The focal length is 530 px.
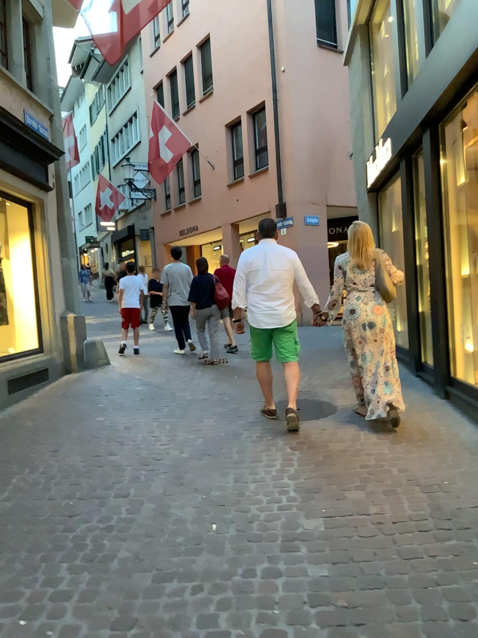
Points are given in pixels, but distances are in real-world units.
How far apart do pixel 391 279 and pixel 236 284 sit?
4.25 ft

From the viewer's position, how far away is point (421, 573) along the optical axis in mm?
2279

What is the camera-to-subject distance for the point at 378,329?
4293 mm

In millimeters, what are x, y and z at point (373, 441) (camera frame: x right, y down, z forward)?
(1011, 962, 3957)

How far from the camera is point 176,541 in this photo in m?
2.71

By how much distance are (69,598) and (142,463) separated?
5.05ft

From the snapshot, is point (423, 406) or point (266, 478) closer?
point (266, 478)

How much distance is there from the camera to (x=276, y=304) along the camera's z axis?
4.44 meters

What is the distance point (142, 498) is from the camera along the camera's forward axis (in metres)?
3.23

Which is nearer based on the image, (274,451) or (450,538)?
(450,538)

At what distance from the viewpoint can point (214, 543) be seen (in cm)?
266

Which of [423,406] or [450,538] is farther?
[423,406]

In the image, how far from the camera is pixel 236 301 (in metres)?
4.62

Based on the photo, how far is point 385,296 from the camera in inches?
170

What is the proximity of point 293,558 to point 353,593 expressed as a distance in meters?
0.36

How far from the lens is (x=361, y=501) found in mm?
2996

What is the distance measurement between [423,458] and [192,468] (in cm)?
157

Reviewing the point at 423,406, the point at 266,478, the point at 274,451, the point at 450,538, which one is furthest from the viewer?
the point at 423,406

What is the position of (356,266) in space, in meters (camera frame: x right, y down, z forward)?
(0.98, -0.38, 4.40)

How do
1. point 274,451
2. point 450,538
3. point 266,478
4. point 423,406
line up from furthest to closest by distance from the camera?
point 423,406
point 274,451
point 266,478
point 450,538

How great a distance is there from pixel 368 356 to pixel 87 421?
262cm

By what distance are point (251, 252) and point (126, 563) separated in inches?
108

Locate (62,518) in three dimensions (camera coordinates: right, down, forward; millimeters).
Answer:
(-999, 1172, 3016)
